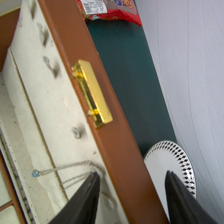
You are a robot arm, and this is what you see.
Give the depth of the jewelry box at (73, 38) relative to the camera. Report lengths in centimeters. Reply in plain English. -> Depth: 7 cm.
Would the gripper have to move left or right to meet the jewelry box at (73, 38)? Reply in plain English. -> Hmm, left.
